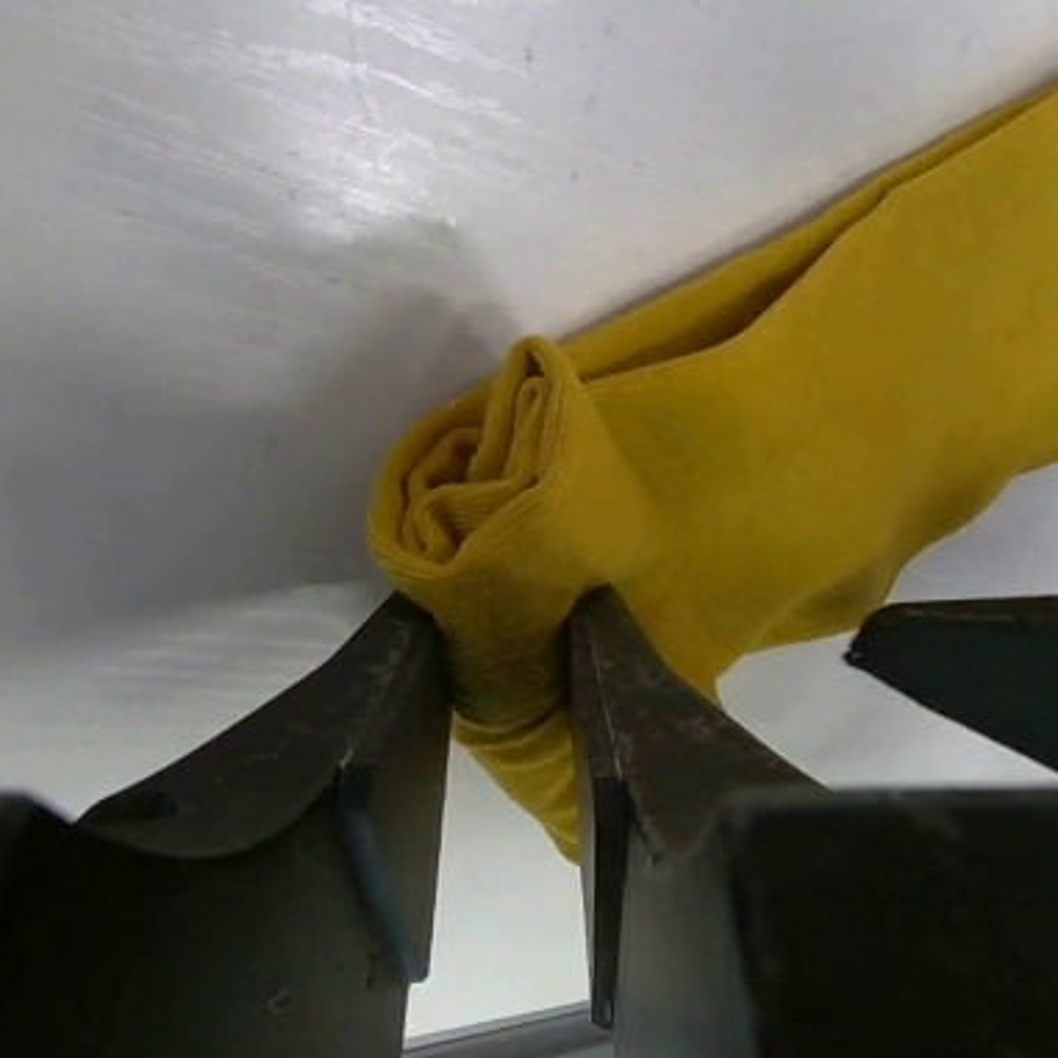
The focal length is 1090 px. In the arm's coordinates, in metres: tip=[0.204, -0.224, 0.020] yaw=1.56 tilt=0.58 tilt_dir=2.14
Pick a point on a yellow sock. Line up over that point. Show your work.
Yellow sock: pixel (851, 412)
Going straight down, the gripper lands at: (468, 549)
Error right in the image ~ 0.062 m
Error up in the image ~ 0.011 m
Image right, in the arm's axes = (cos(yaw), sin(yaw)) = (cos(1.56), sin(1.56)) = (0.011, 1.000)
Image up, in the arm's axes = (-sin(yaw), cos(yaw)) = (-1.000, 0.011)
Move = error right * image right + error up * image up = 0.062 * (0.011, 1.000) + 0.011 * (-1.000, 0.011) = (-0.010, 0.062) m
New position = tip + move = (0.204, -0.224) + (-0.010, 0.062) = (0.194, -0.162) m
Distance to move = sqrt((-0.010)**2 + 0.062**2) = 0.063 m
Lined up already (within 0.02 m)? 0.063 >= 0.02, so no
